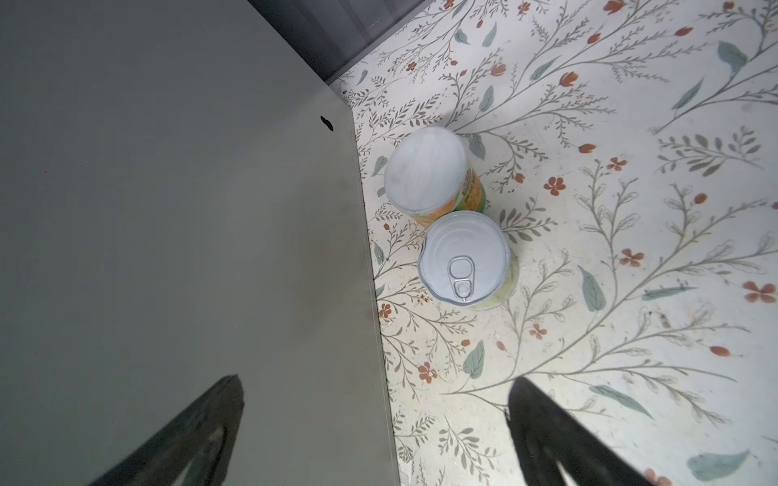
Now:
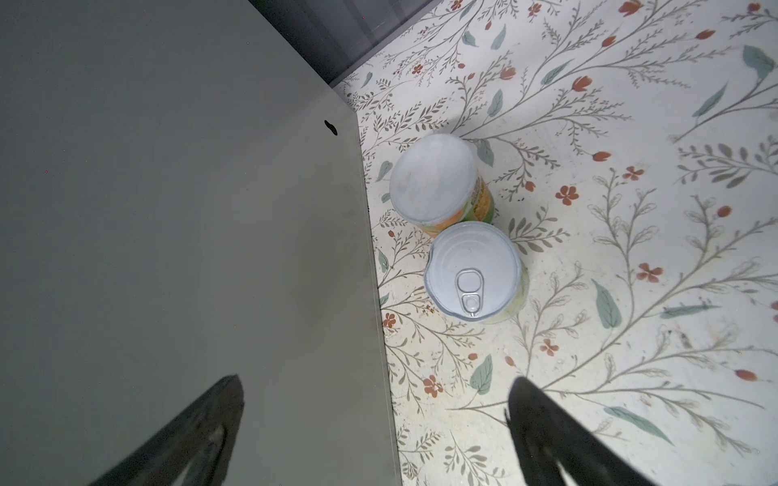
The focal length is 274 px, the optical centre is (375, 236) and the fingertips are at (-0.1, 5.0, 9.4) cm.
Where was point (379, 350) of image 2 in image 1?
[375, 339]
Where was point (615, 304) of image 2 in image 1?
[600, 288]
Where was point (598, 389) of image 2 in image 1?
[584, 369]
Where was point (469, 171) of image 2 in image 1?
[460, 163]
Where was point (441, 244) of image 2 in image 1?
[433, 233]
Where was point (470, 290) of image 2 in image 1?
[461, 277]
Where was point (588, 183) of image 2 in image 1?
[575, 174]
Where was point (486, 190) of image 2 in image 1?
[477, 182]
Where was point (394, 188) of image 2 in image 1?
[388, 180]
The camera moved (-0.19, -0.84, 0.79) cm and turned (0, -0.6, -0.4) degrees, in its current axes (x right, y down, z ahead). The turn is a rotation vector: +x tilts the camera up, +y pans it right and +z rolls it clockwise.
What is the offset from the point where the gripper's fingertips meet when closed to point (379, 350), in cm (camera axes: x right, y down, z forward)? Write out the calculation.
Match in image 1: (375, 339)
Lens distortion: small
With the camera's turn undone = (375, 339) rotated by (0, 0.6, 0.4) degrees = (377, 339)
Disparity in y = 339 - 350 = -11 px
Pixels from centre = 339 - 236 = 103 px
Depth = (focal length * move down - pixels from centre * move ahead) / disparity = (274 * (-0.84) - 103 * 0.79) / (-11) = (-230.16 - 81.37) / (-11) = -311.53 / (-11) = 28.3 cm
Right of the camera ≈ 0.4 cm
Down from the camera ≈ 11.0 cm
Offset = (right, down, depth) - fingertips = (0.4, 11.0, 28.3) - (-0.1, 5.0, 9.4) = (0.5, 6.0, 18.9) cm
Between the fingers? no
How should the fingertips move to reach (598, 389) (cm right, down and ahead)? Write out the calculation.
Match in image 1: (584, 369)
Lens distortion: small
With the camera's turn undone = (584, 369) rotated by (0, 0.6, 0.4) degrees = (588, 372)
Disparity in y = 372 - 389 = -17 px
Pixels from centre = 372 - 236 = 136 px
Depth = (focal length * move down - pixels from centre * move ahead) / disparity = (274 * (-0.84) - 136 * 0.79) / (-17) = (-230.16 - 107.44) / (-17) = -337.6 / (-17) = 19.9 cm
Right of the camera ≈ 16.4 cm
Down from the camera ≈ 10.5 cm
Offset = (right, down, depth) - fingertips = (16.4, 10.5, 19.9) - (-0.1, 5.0, 9.4) = (16.5, 5.5, 10.5) cm
Between the fingers? no
